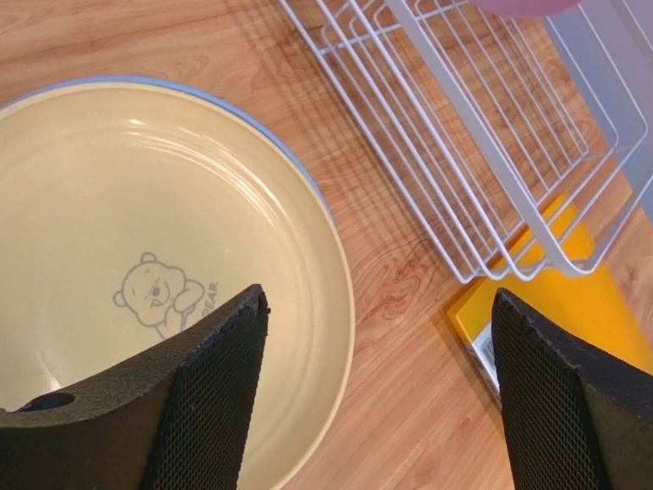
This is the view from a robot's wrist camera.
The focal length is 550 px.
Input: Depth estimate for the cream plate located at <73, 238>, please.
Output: About 264 millimetres.
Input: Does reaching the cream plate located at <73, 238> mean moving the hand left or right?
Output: Left.
